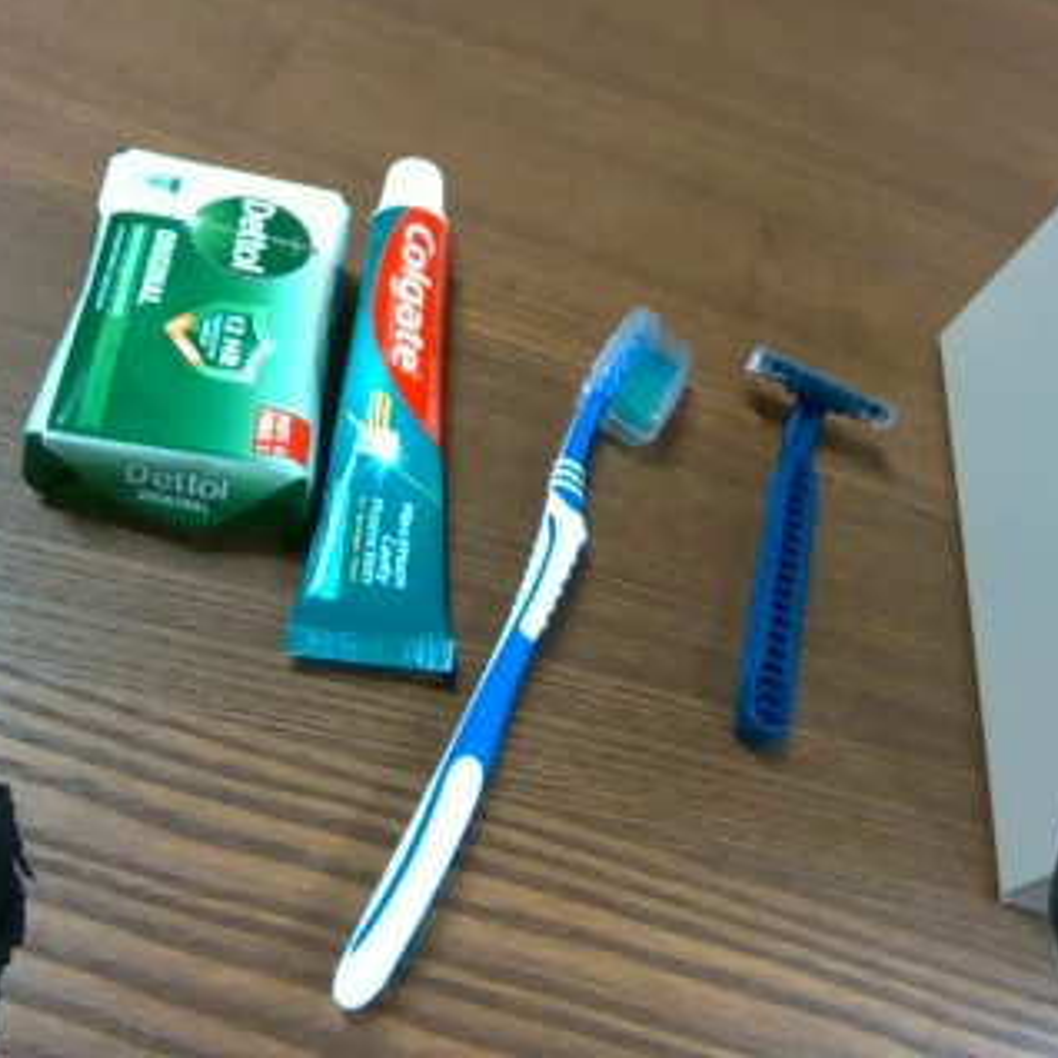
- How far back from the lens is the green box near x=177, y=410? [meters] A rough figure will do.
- about 0.22 m
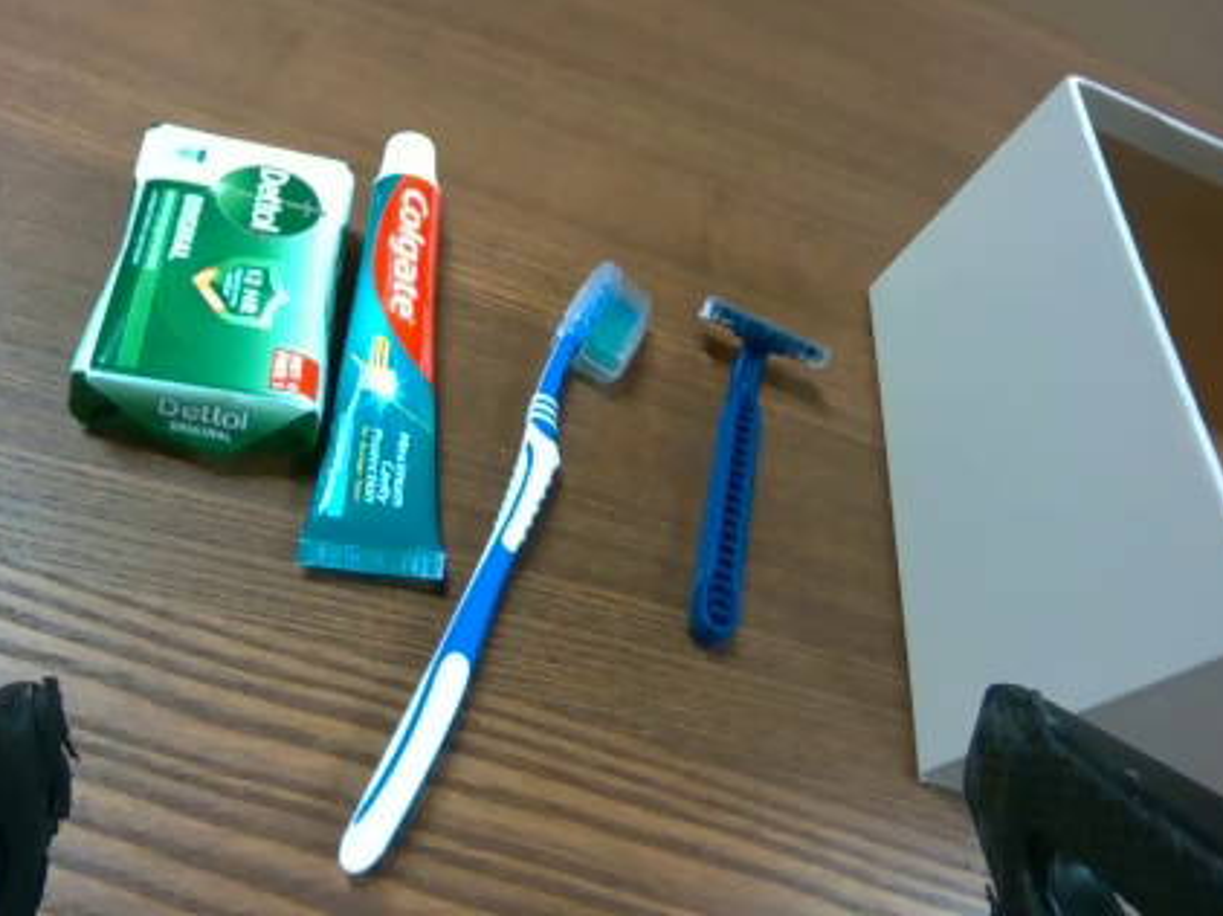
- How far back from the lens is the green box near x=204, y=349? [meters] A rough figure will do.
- about 0.22 m
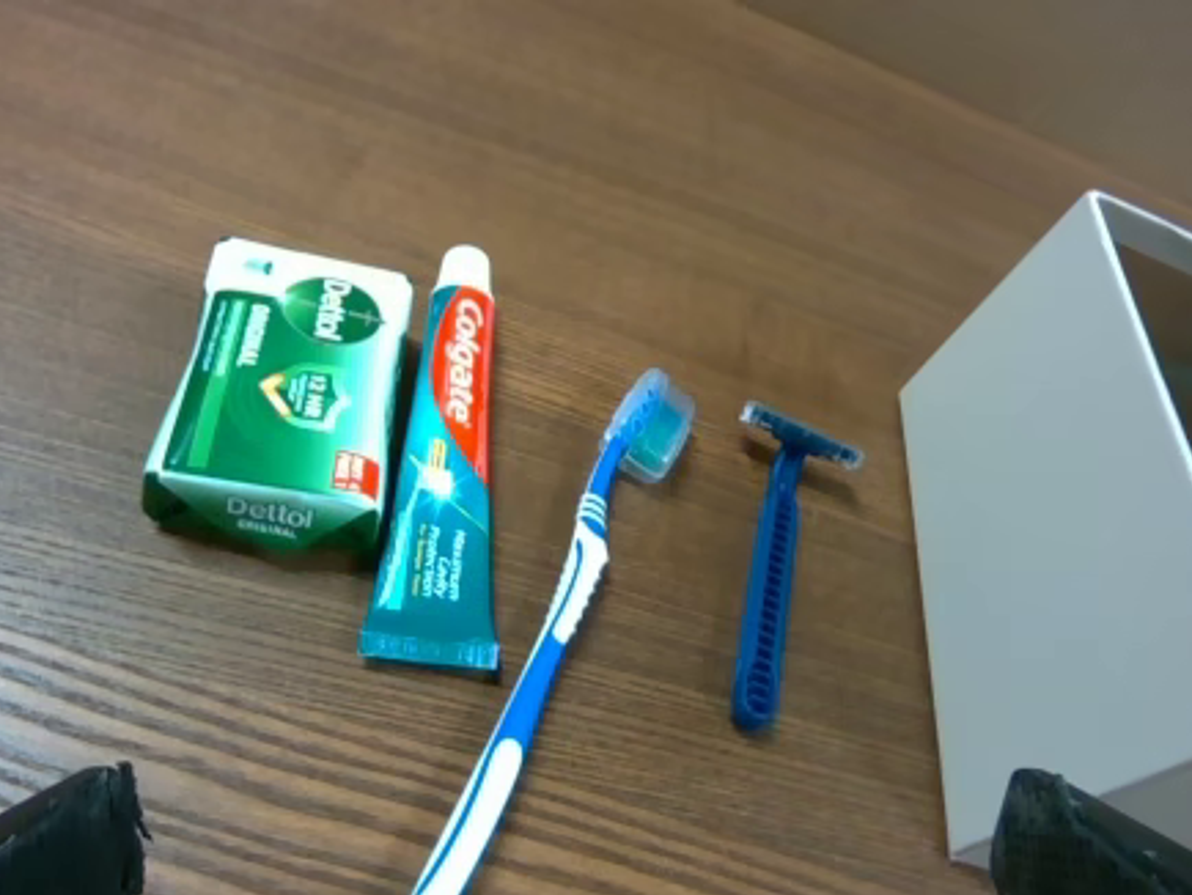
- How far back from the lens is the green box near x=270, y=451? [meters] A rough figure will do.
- about 0.22 m
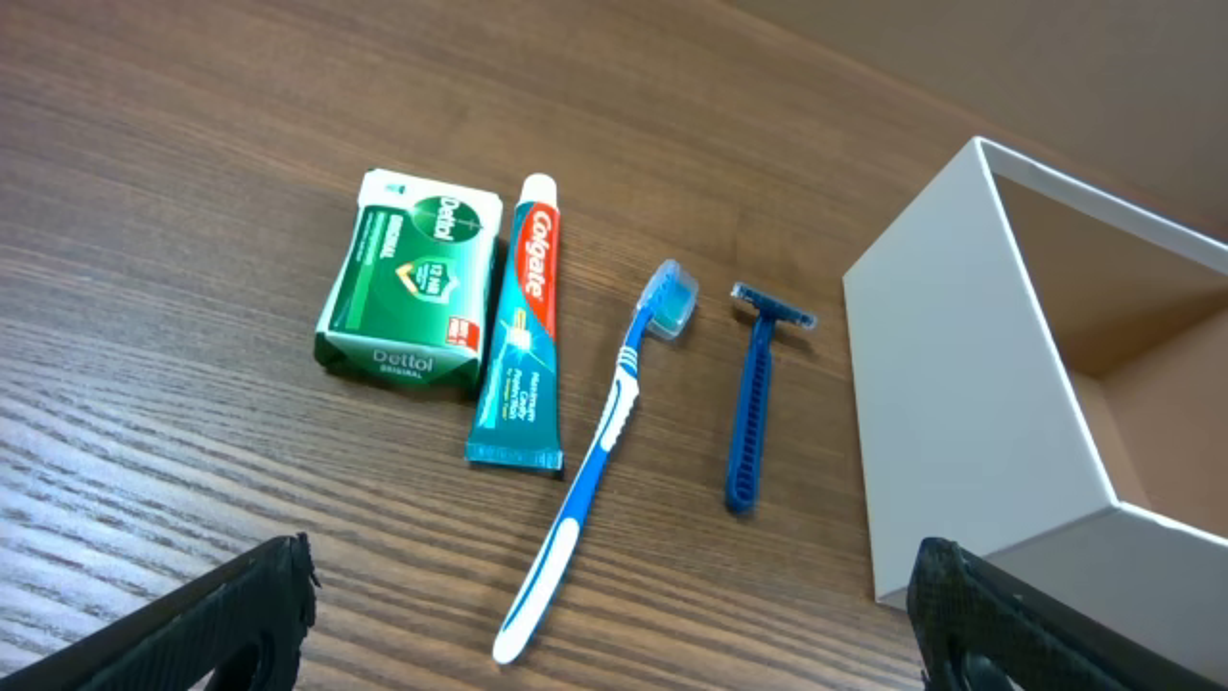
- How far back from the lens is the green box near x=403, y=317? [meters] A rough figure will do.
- about 0.22 m
